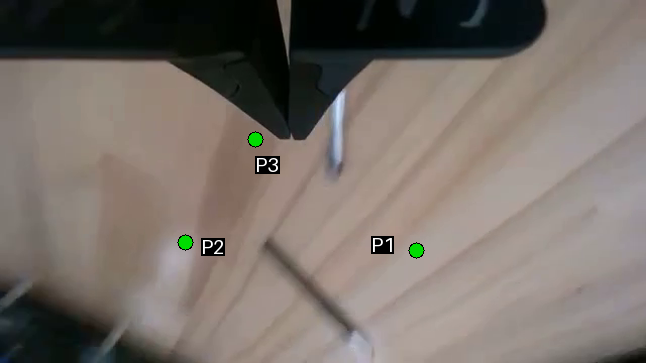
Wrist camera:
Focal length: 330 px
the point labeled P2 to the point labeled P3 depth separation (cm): 5.8
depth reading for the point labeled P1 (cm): 17.4
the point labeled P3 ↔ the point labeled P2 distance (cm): 10.1
